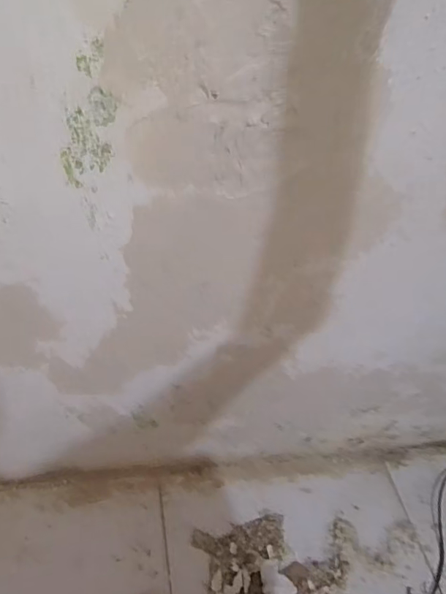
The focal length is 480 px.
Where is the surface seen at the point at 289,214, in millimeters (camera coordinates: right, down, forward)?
(60, -76, 442)

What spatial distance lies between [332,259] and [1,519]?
2.065 feet

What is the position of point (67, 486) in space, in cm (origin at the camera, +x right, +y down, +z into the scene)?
(-25.2, 30.6, 76.9)

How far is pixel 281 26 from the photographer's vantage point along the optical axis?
31.3 centimetres

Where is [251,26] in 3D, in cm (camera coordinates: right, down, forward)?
(1.8, -17.9, 31.1)

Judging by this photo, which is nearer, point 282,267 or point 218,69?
point 218,69

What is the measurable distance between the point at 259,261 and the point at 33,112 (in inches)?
9.84

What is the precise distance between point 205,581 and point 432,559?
14.15 inches

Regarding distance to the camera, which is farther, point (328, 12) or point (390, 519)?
point (390, 519)

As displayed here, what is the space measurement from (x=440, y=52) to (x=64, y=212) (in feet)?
1.014

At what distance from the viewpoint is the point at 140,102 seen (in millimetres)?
333

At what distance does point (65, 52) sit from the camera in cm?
29.8

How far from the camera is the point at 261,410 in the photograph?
2.348ft

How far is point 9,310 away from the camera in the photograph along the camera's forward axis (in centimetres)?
46.3

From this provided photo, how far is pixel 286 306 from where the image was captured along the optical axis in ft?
1.764

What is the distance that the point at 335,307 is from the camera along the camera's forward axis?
55.1cm

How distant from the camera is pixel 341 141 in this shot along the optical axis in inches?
15.27

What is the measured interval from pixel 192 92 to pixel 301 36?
8.1 cm

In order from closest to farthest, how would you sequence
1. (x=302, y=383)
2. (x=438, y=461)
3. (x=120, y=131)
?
(x=120, y=131), (x=302, y=383), (x=438, y=461)

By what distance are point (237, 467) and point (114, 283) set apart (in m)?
0.504

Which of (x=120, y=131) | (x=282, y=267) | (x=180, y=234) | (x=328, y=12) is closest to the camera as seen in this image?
(x=328, y=12)

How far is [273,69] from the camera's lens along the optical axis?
1.104 feet

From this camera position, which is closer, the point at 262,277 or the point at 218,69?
the point at 218,69
